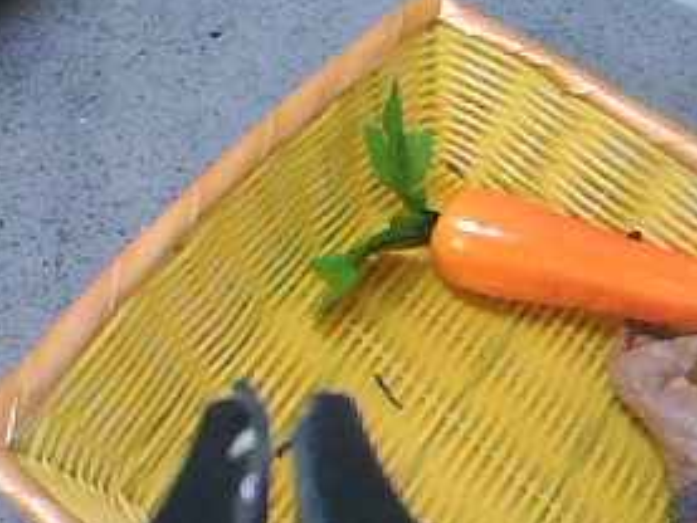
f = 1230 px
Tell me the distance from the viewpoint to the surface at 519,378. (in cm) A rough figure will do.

49 centimetres

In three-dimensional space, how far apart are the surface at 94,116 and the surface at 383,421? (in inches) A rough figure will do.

7 inches

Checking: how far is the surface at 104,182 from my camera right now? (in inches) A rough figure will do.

20 inches

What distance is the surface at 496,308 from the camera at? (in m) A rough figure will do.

0.51 metres

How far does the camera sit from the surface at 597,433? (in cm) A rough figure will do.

48 centimetres

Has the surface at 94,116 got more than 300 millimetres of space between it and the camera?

yes

